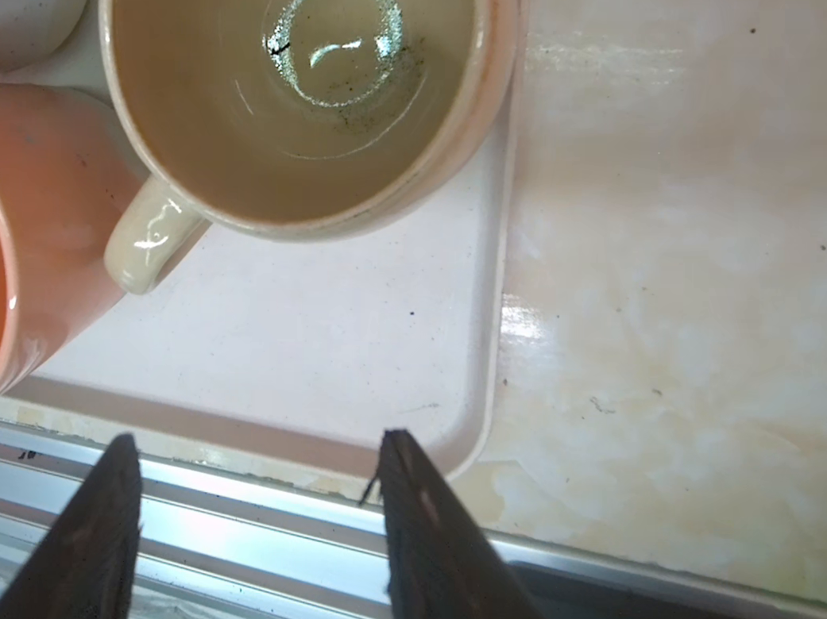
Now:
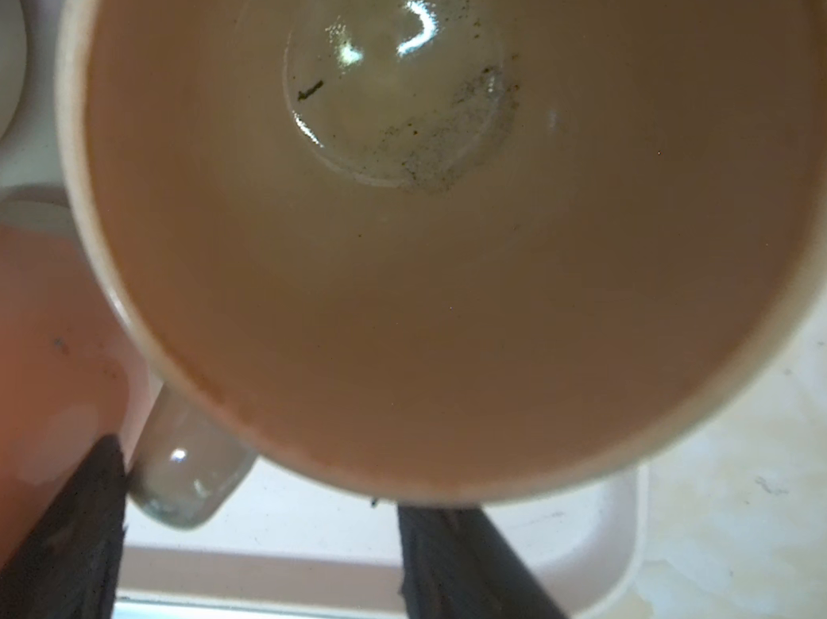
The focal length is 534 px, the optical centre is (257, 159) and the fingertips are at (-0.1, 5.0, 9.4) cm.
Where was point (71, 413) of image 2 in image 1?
[78, 229]
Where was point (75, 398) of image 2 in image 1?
[81, 220]
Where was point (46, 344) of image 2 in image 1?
[72, 156]
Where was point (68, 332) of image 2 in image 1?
[87, 155]
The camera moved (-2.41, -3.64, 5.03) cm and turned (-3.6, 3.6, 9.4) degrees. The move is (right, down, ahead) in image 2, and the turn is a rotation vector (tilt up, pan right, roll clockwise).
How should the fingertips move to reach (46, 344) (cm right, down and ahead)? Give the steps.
Same point in image 1: (72, 156)
Lens distortion: small
With the camera's turn undone = (72, 156) rotated by (3.6, -3.6, -9.4) degrees = (33, 156)
Parallax in y = 156 - 344 = -188 px
Pixels from centre = 156 - 159 = -3 px
Depth = (focal length · move down - pixels from centre · move ahead) / parallax = (534 · (-3.64) - (-3) · 5.03) / (-188) = (-1943.76 - (-15.09)) / (-188) = -1928.67 / (-188) = 10.3 cm
Right of the camera ≈ -4.1 cm
Down from the camera ≈ 3.3 cm
Offset = (right, down, depth) - fingertips = (-4.1, 3.3, 10.3) - (-0.1, 5.0, 9.4) = (-4.0, -1.7, 0.9) cm
Is that point where the fingertips would close? maybe
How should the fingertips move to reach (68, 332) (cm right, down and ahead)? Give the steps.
Same point in image 1: (87, 155)
Lens distortion: small
With the camera's turn undone = (87, 155) rotated by (3.6, -3.6, -9.4) degrees = (48, 152)
Parallax in y = 152 - 332 = -180 px
Pixels from centre = 152 - 159 = -7 px
Depth = (focal length · move down - pixels from centre · move ahead) / parallax = (534 · (-3.64) - (-7) · 5.03) / (-180) = (-1943.76 - (-35.21)) / (-180) = -1908.55 / (-180) = 10.6 cm
Right of the camera ≈ -3.8 cm
Down from the camera ≈ 3.2 cm
Offset = (right, down, depth) - fingertips = (-3.8, 3.2, 10.6) - (-0.1, 5.0, 9.4) = (-3.7, -1.8, 1.2) cm
Is that point where the fingertips would close? no
